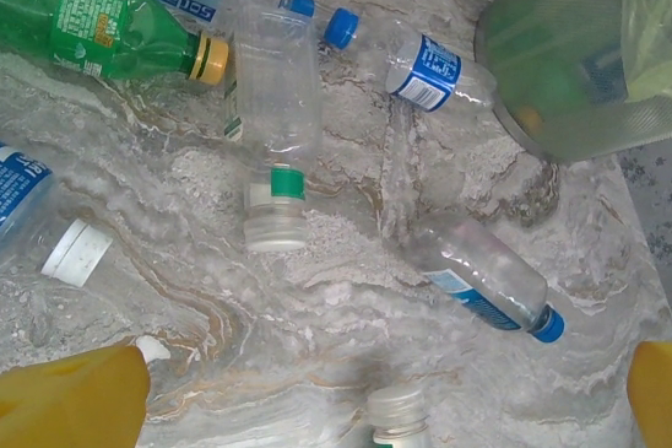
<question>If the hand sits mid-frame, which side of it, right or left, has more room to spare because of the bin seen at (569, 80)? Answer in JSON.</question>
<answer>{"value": "left"}</answer>
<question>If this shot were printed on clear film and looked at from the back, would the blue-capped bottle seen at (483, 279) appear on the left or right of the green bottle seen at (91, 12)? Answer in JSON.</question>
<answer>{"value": "left"}</answer>
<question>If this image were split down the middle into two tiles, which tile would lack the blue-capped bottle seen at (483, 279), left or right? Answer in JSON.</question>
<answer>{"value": "left"}</answer>
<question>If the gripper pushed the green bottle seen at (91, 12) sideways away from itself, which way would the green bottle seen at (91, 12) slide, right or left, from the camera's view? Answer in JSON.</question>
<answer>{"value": "left"}</answer>
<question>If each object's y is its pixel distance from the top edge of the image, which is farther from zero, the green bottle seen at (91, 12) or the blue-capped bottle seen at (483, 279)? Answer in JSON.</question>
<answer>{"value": "the blue-capped bottle"}</answer>
